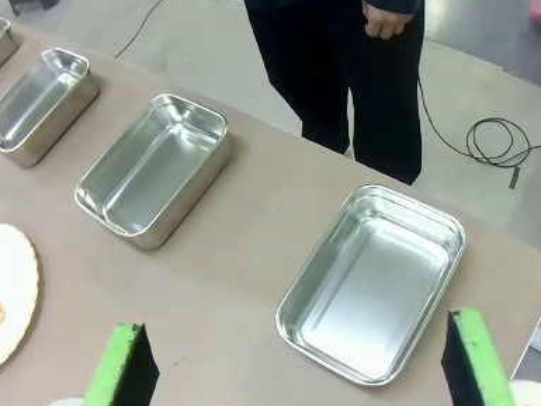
The spot at 420,347 has a depth from the camera of 470 mm.
The distance between the lens and the spot at 312,187 is 582 mm.
Straight-line distance, the spot at 290,402 to the spot at 420,347: 139 mm.
Measured in 3D, the distance from the spot at 322,276 to the spot at 523,52 is 1701 mm.
In the comparison between the spot at 523,52 and the spot at 245,201, the closer to the camera is the spot at 245,201.
Looking at the spot at 114,200 and the spot at 290,402, the one further back is the spot at 114,200.
The camera sees the spot at 322,276 at a depth of 516 mm.
